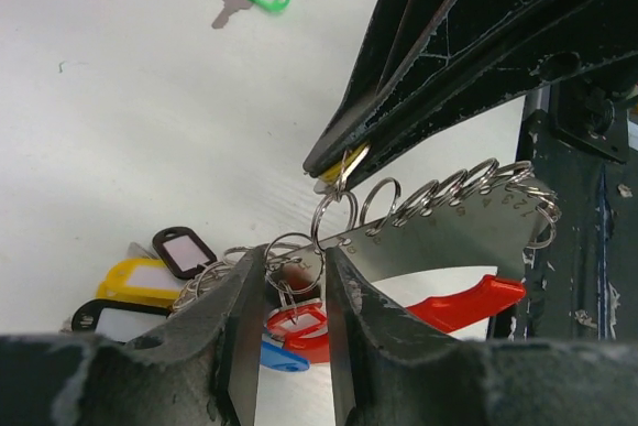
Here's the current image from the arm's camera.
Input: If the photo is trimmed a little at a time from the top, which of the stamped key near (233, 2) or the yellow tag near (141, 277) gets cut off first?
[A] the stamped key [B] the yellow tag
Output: [A] the stamped key
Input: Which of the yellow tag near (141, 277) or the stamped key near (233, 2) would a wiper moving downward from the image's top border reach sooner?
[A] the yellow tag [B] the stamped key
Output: [B] the stamped key
